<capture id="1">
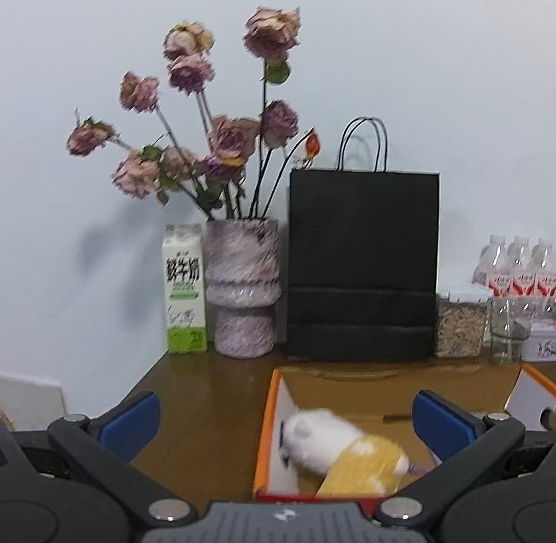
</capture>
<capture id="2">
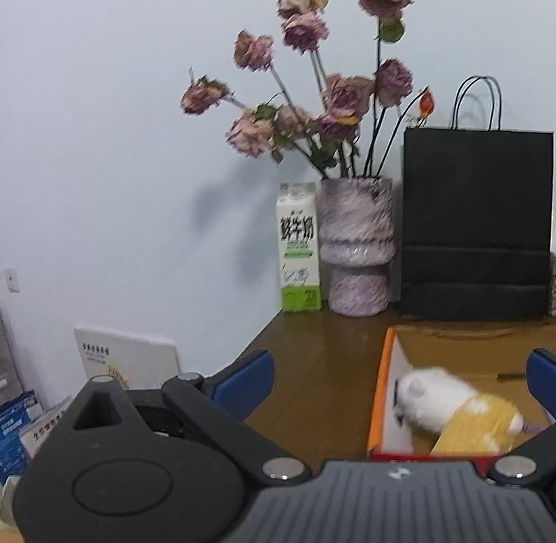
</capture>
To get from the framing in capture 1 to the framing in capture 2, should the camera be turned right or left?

left

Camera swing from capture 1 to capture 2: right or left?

left

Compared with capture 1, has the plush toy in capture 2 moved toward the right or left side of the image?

right

